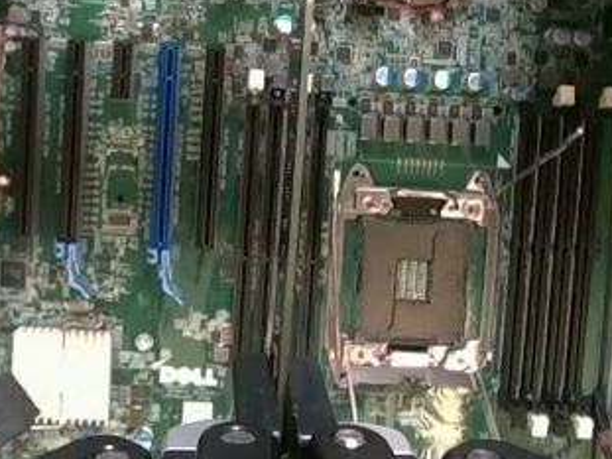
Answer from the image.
What's the 3D distance the surface at x=254, y=172 to the surface at x=252, y=225? Answer: About 2.4 centimeters
Say whether the surface at x=205, y=387 is located less than 90 centimeters from the camera that shot this. Answer: Yes
What's the camera's distance to the surface at x=252, y=225? Answer: About 35.0 centimeters
How far away does the surface at x=589, y=298 sit from the point where this was shot? Answer: About 37.9 centimeters
How far into the scene is the surface at x=254, y=172, counting from the camera? Answer: About 34.7 centimeters
